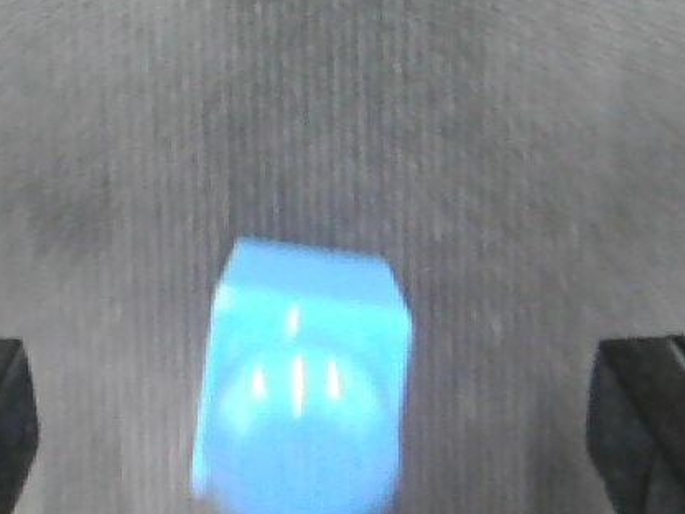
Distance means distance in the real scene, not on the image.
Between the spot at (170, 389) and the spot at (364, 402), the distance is 64 mm.
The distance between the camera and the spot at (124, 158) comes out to 161 mm.
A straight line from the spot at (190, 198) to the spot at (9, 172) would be 37 mm long.
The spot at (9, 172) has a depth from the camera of 161 mm.
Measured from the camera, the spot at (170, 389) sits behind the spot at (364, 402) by 51 mm.
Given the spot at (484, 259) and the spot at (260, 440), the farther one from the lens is the spot at (484, 259).
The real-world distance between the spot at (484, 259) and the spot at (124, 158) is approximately 76 mm.
